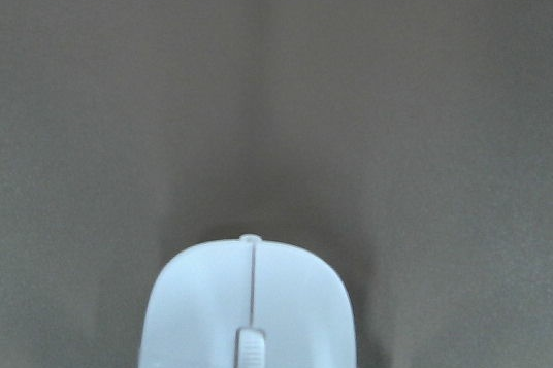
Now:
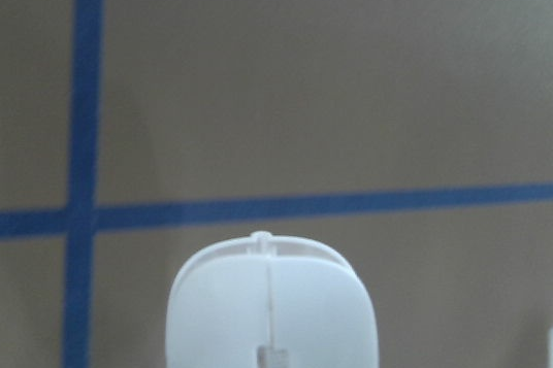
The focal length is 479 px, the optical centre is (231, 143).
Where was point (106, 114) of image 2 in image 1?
out of view
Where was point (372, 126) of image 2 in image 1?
out of view
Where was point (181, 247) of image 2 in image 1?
out of view
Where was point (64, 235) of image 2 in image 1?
out of view
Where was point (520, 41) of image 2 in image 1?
out of view
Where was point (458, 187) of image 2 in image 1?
out of view
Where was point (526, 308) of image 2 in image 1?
out of view
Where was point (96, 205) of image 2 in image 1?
out of view
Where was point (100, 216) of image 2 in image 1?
out of view
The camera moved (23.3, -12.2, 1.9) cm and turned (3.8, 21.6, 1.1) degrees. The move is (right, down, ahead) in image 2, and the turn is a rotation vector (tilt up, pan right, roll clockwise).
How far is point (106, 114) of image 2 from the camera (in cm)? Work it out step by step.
Same point in image 1: out of view, so can't triangulate
Depth by eye ≈ 17.6 cm
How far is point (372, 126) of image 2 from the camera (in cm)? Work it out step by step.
Same point in image 1: out of view, so can't triangulate
Depth by eye ≈ 22.2 cm
